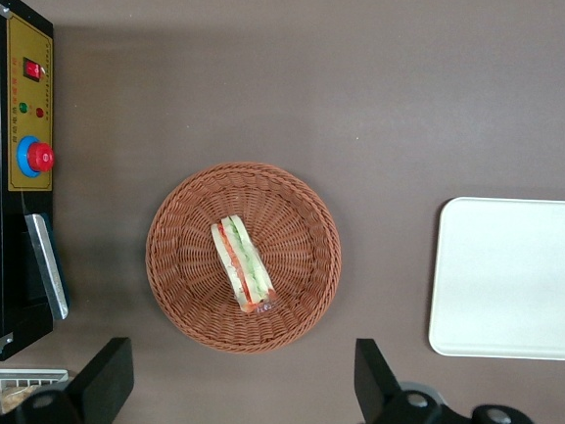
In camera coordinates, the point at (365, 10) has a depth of 0.582 meters.
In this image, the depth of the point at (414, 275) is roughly 0.622 meters.
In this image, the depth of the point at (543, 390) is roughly 0.642 meters.
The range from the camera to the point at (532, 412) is 0.647 meters.
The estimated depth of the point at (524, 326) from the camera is 0.629 meters.
